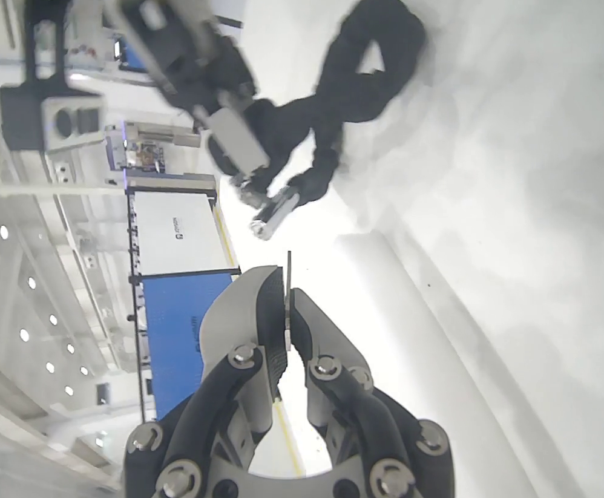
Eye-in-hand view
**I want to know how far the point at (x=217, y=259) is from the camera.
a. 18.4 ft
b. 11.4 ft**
b

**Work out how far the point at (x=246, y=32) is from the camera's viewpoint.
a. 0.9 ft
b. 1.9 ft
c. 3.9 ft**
b

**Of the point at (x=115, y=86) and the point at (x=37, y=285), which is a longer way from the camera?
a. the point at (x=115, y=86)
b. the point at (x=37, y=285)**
b

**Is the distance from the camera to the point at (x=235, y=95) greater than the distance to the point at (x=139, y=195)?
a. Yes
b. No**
b

